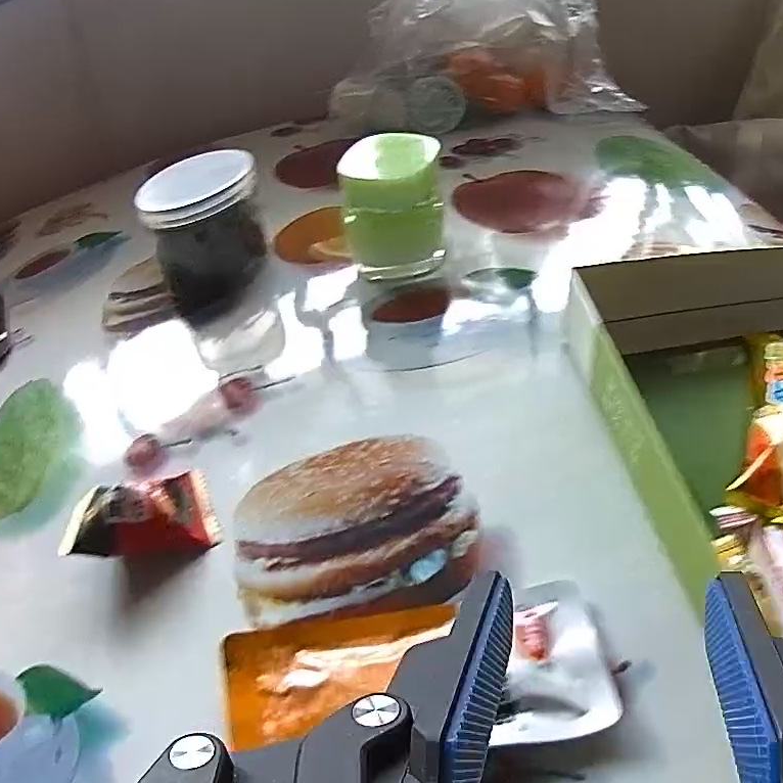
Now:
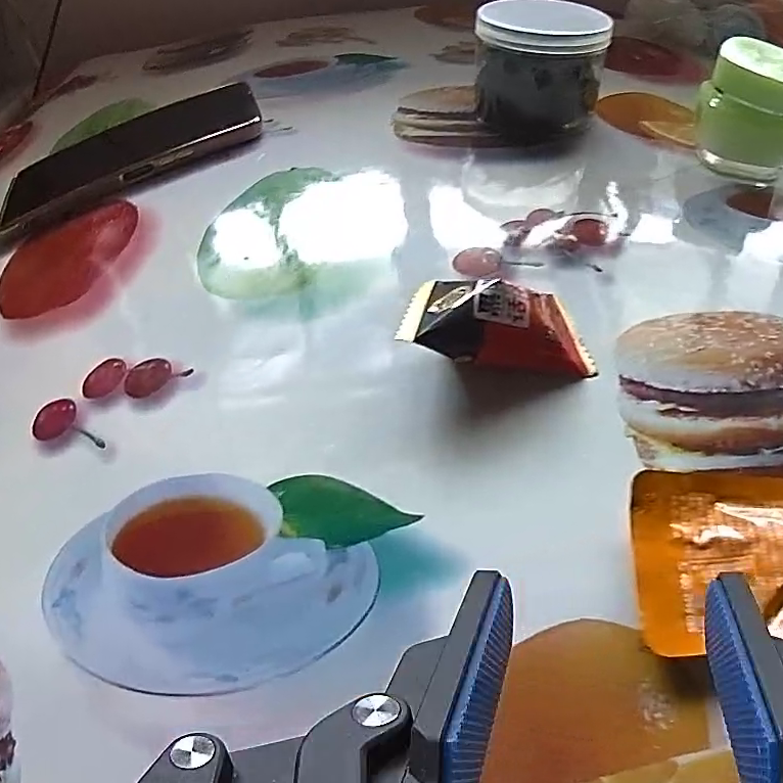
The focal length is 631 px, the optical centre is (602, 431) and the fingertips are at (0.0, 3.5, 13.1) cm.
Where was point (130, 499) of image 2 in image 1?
out of view
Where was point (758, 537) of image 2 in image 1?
[328, 680]
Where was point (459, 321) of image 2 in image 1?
[97, 529]
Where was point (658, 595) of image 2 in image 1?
[247, 741]
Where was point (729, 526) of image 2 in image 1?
[305, 673]
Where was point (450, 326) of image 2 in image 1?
[92, 534]
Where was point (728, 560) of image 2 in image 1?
[303, 705]
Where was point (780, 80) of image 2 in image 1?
[397, 176]
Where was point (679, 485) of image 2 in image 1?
[262, 641]
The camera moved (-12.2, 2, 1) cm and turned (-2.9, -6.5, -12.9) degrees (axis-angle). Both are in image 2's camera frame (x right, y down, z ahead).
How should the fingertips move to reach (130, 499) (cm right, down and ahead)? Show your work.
Same point in image 1: out of view, so can't triangulate
Depth: about 15.1 cm
Right of the camera: about -14.3 cm
Down from the camera: about 2.1 cm
From the fingertips = (right, down, depth) - fingertips = (-14.3, 2.1, 15.1) - (0.0, 3.5, 13.1) = (-14.3, -1.4, 2.0) cm
Between the fingers? no
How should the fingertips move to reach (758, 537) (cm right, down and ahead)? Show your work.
Same point in image 1: (328, 680)
Lens distortion: too large to triangulate
Depth: about 17.2 cm
Right of the camera: about 4.4 cm
Down from the camera: about 3.0 cm
From the fingertips = (right, down, depth) - fingertips = (4.4, 3.0, 17.2) - (0.0, 3.5, 13.1) = (4.4, -0.5, 4.1) cm
Between the fingers? no
